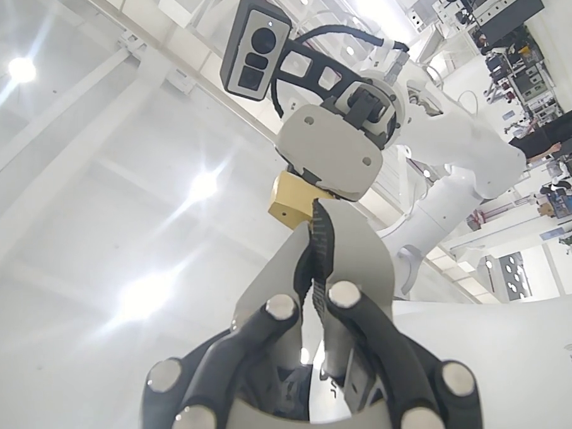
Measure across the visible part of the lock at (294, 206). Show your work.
Physical size: about 2.4 cm
Edges: (285, 225), (307, 182)
Size in pixels = sqrt((307 - 285)^2 + (225 - 182)^2) = 48 px
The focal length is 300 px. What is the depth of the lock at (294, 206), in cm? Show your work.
Distance = focal length * physical size / size in pixels = 300 * 2.4 / 48 = 15.0 cm
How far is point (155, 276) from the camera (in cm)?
383.9
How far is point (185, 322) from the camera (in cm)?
388.4
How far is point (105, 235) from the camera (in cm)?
368.9
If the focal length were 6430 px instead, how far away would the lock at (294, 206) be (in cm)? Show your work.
Distance = focal length * physical size / size in pixels = 6430 * 2.4 / 48 = 321.5 cm
